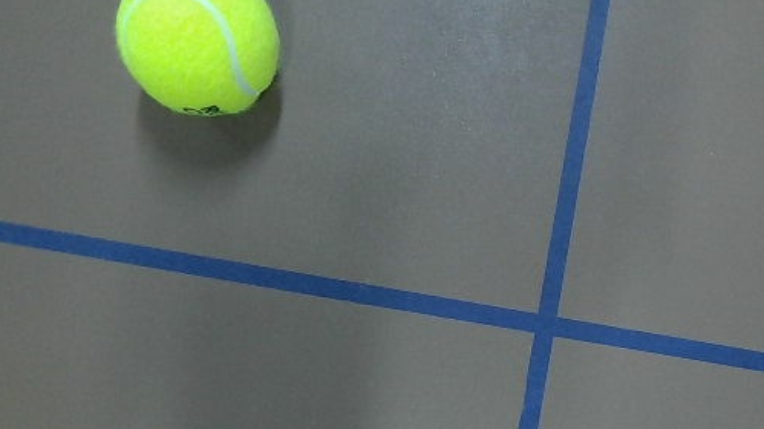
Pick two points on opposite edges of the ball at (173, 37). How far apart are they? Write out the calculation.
Real span ≈ 6.7 cm
Opposite edges: (117, 37), (277, 37)
Span in pixels = 277 − 117 = 160 px
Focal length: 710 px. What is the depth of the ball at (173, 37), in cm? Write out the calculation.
Depth = focal length × real span ÷ span in pixels = 710 × 6.7 ÷ 160 = 29.7 cm
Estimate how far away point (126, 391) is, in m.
0.351
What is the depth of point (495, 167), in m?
0.366
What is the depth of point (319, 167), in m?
0.359
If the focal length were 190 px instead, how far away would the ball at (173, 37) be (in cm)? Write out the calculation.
Depth = focal length × real span ÷ span in pixels = 190 × 6.7 ÷ 160 = 8.0 cm
